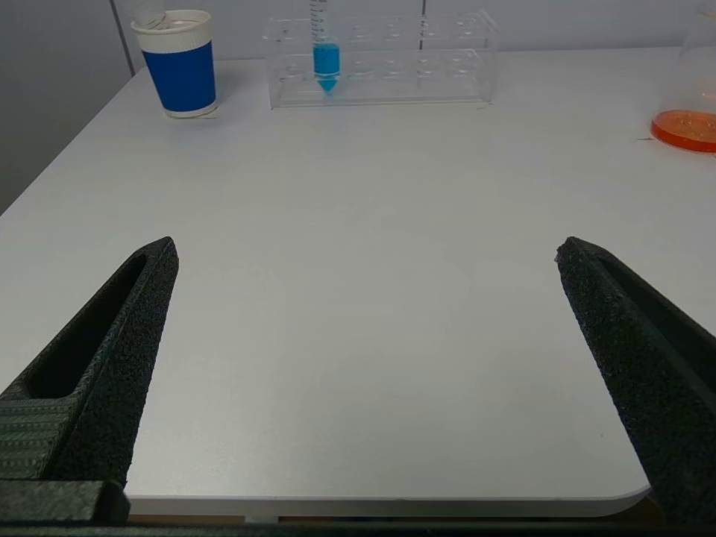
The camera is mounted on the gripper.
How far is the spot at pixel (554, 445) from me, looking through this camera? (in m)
I'd say 0.228 meters.
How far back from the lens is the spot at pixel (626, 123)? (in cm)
Close to 48.3 centimeters.
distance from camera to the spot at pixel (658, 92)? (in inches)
21.4 inches or so.
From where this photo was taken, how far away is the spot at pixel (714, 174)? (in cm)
Estimated at 40.6 centimeters.
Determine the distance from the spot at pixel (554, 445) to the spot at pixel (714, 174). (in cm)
Roughly 31.0 centimeters in a straight line.
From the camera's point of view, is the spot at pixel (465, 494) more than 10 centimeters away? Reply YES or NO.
YES.
